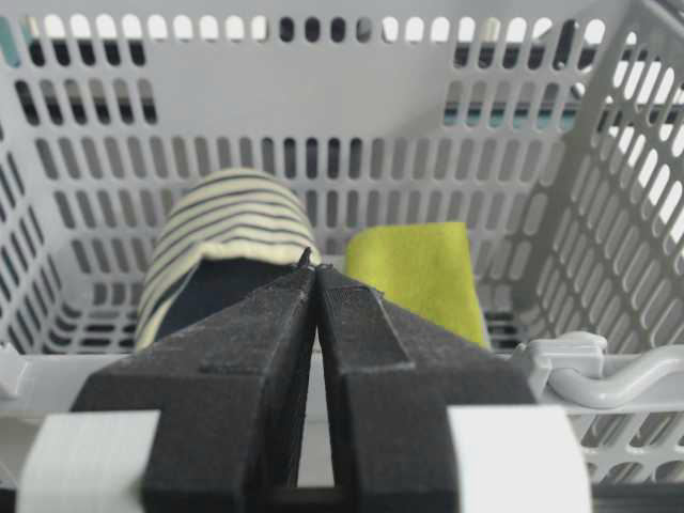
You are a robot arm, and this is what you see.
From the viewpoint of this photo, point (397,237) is 17.4 inches away.
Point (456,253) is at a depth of 17.0 inches.
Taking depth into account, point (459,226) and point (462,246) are 0.6 inches apart.
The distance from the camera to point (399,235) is 17.5 inches.
